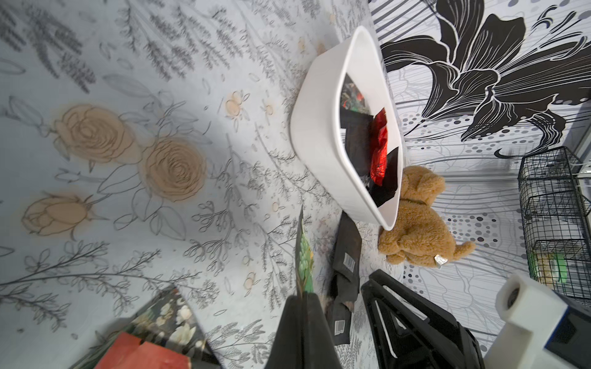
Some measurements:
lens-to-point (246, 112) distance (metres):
0.180
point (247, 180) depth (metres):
0.182
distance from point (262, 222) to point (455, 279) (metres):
0.785
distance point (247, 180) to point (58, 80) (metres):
0.117
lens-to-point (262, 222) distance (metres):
0.196
